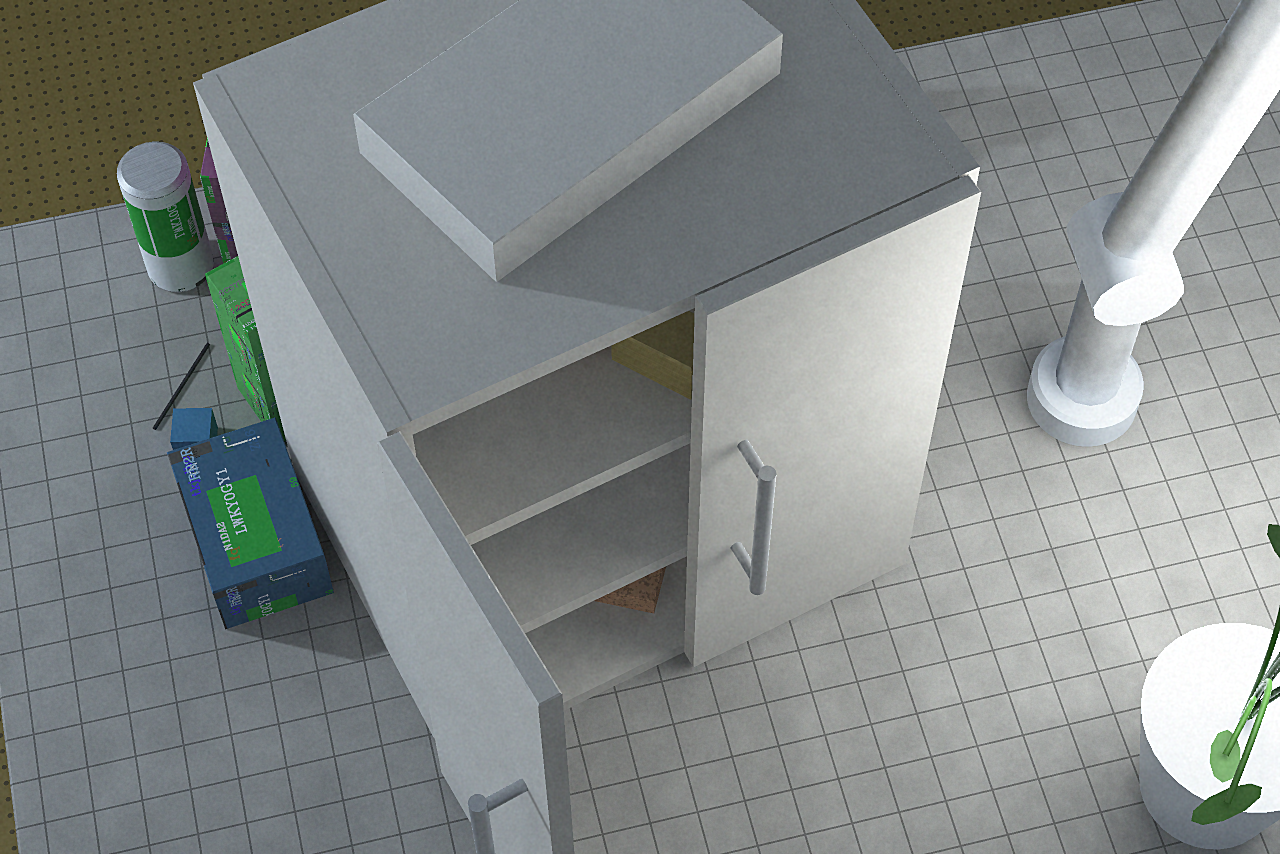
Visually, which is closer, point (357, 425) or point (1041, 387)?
point (357, 425)

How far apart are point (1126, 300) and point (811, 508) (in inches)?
10.55

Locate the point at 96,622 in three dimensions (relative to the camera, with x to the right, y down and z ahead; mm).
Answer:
(-397, 143, 1747)

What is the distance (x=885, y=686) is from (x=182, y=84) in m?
1.75

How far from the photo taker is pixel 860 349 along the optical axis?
1449mm

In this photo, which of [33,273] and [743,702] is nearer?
[743,702]

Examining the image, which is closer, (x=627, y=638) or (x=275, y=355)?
(x=275, y=355)

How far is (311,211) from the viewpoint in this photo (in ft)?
4.45

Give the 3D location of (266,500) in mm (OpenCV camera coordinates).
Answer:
(-270, 53, 1728)

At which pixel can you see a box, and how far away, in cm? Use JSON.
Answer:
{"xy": [559, 113], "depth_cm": 134.5}

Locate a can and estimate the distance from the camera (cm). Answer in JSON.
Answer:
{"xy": [165, 216], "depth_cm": 180.1}

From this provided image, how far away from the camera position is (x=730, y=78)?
136.6 centimetres

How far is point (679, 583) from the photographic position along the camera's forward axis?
1746mm

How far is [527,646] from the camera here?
1220 mm

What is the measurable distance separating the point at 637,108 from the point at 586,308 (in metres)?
0.12

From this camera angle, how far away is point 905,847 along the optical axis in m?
1.66

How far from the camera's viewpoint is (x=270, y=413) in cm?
178.1

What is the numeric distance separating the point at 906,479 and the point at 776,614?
15.3 centimetres

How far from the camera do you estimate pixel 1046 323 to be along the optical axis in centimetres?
187.6
